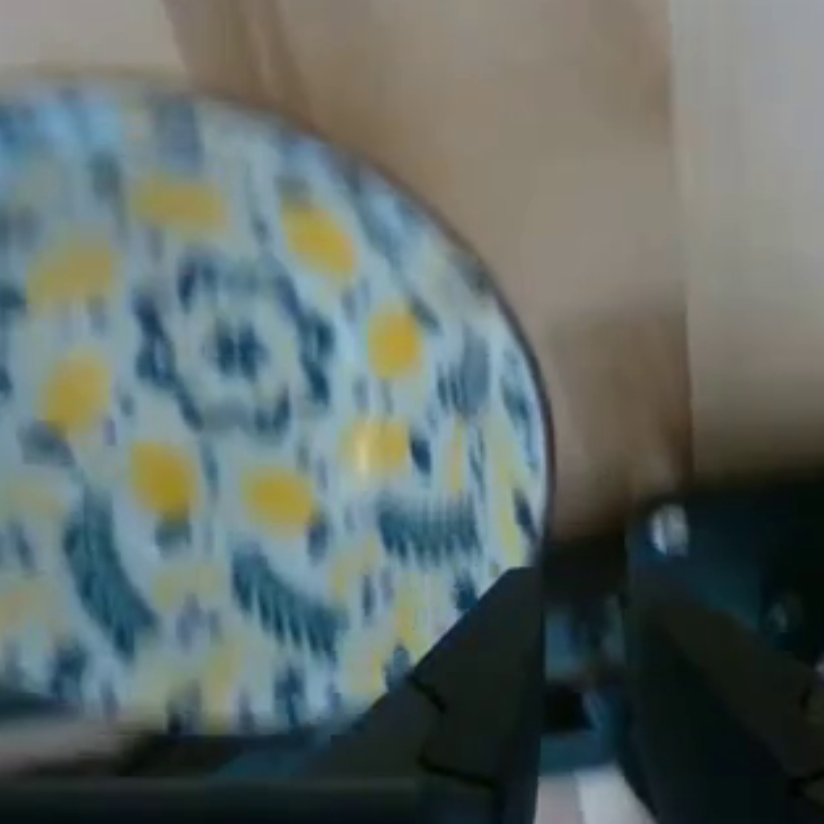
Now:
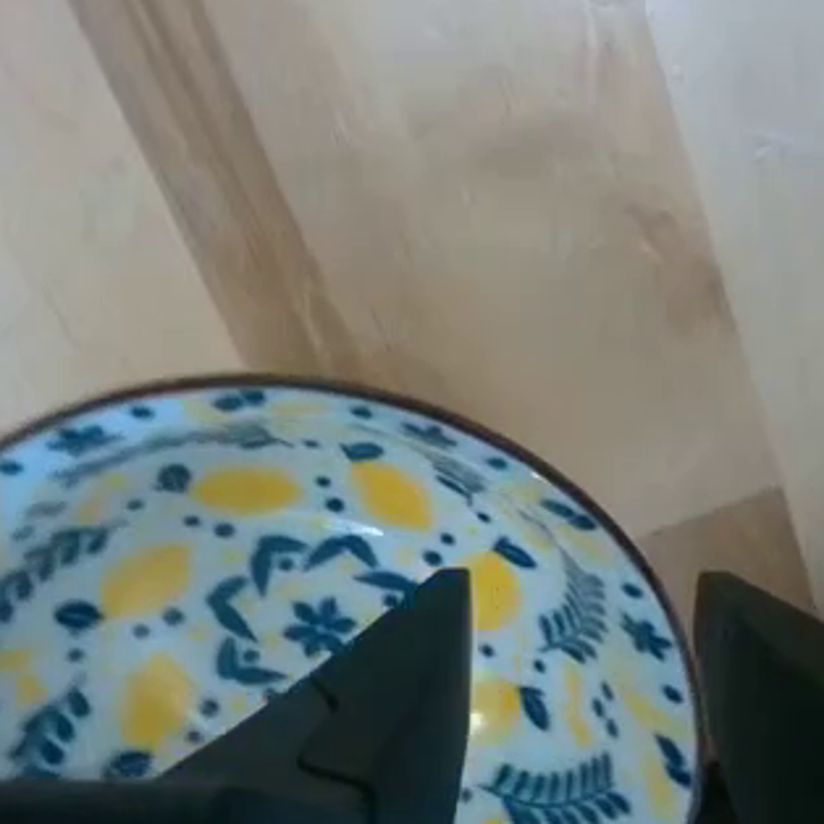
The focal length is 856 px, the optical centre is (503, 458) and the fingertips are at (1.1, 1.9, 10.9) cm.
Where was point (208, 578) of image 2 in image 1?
[135, 284]
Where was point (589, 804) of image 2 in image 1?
[451, 537]
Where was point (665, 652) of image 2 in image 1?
[531, 421]
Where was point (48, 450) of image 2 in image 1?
out of view
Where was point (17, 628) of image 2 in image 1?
out of view
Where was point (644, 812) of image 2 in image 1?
[492, 548]
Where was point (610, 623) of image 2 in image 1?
[492, 388]
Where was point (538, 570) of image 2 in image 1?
[443, 336]
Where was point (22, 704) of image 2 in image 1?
out of view
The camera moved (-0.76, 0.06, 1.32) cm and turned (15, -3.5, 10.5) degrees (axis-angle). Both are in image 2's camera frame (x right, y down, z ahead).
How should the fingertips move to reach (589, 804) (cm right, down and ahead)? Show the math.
In image 1: (451, 537)
Lens distortion: small
With the camera's turn undone = (451, 537) rotated by (-15, 3.5, -10.5) degrees = (539, 777)
Parallax in x = 539 − 589 = -50 px
Pixels from centre = 539 − 503 = 36 px
Depth = (focal length × move right − pixels from centre × move ahead) ÷ parallax = (856 × (-0.76) − 36 × 1.32) ÷ (-50) = (-650.56 − 47.52) ÷ (-50) = -698.08 ÷ (-50) = 14.0 cm
Right of the camera = (x − centre x) × depth ÷ focal length = (589 − 503) × 14.0 ÷ 856 = 1.4 cm
Down from the camera = (y − centre y) × depth ÷ focal length = (804 − 458) × 14.0 ÷ 856 = 5.7 cm
Offset = (right, down, depth) − fingertips = (1.4, 5.7, 14.0) − (1.1, 1.9, 10.9) = (0.3, 3.8, 3.1) cm
Would the fingertips close on that exact spot? no
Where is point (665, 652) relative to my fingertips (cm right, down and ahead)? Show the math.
In image 1: (531, 421)
Lens distortion: small
With the camera's turn undone = (531, 421) rotated by (-15, 3.5, -10.5) degrees = (598, 638)
Parallax in x = 598 − 665 = -67 px
Pixels from centre = 598 − 503 = 95 px
Depth = (focal length × move right − pixels from centre × move ahead) ÷ parallax = (856 × (-0.76) − 95 × 1.32) ÷ (-67) = (-650.56 − 125.4) ÷ (-67) = -775.96 ÷ (-67) = 11.6 cm
Right of the camera = (x − centre x) × depth ÷ focal length = (665 − 503) × 11.6 ÷ 856 = 2.2 cm
Down from the camera = (y − centre y) × depth ÷ focal length = (652 − 458) × 11.6 ÷ 856 = 2.6 cm
Offset = (right, down, depth) − fingertips = (2.2, 2.6, 11.6) − (1.1, 1.9, 10.9) = (1.1, 0.7, 0.7) cm
Would the fingertips close on that exact spot? yes
